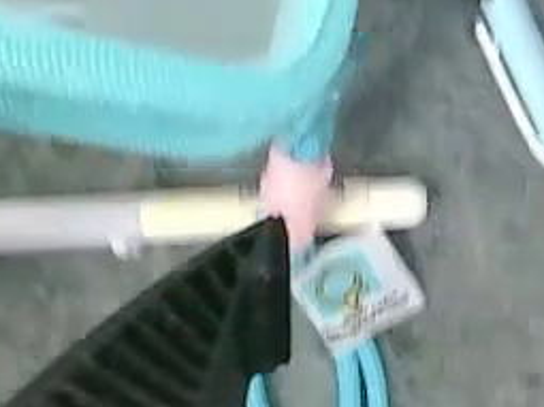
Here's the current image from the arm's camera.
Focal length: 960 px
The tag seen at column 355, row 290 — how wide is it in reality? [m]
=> approx. 0.029 metres
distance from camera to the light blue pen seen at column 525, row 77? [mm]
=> approx. 243 millimetres
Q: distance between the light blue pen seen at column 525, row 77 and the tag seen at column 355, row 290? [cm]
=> approx. 7.1 centimetres
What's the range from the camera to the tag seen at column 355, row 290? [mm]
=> approx. 252 millimetres
